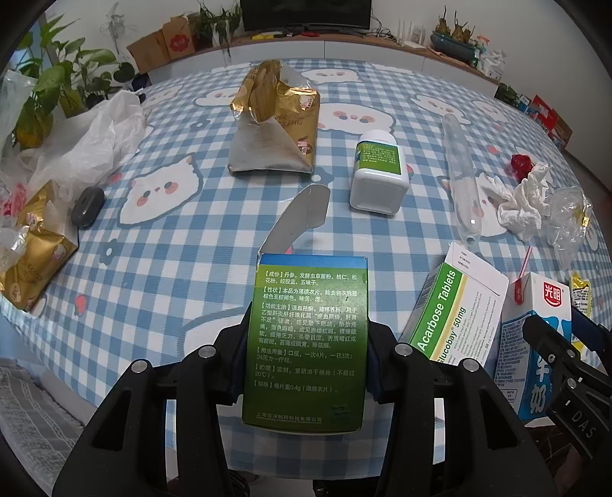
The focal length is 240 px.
Q: Quick one: how much further out is point 319,438 than point 411,364?
A: Approximately 1.7 inches.
Q: depth of point 323,366
A: Approximately 3.2 inches.
Q: Does point 111,258 sit beyond the 14 inches mark from the camera? Return a boolean.
A: False
Q: Estimate the camera's range to the green medicine box near 306,344.
A: Approximately 3.3 inches.
Q: Find the distance between point 355,68 and the camera.
A: Approximately 13.4 inches.
Q: depth of point 310,89
A: Approximately 9.9 inches.
Q: Distance, point 319,438 to the green medicine box near 306,344?
A: Approximately 3.4 inches.
